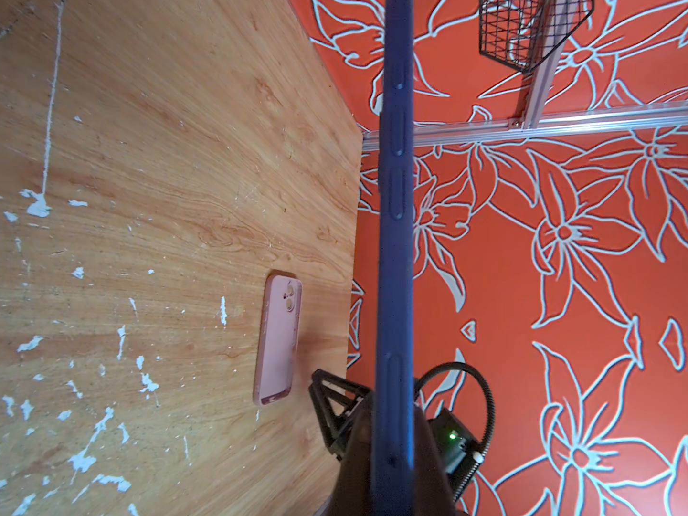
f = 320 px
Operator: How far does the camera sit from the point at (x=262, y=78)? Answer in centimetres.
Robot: 41.4 centimetres
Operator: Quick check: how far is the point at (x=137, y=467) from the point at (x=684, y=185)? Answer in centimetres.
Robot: 93.7 centimetres
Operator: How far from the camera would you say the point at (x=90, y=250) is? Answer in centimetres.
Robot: 24.6 centimetres
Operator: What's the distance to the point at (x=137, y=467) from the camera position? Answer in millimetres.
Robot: 281 millimetres
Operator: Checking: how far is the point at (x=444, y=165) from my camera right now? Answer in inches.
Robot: 30.0 inches
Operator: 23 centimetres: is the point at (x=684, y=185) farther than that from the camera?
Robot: yes
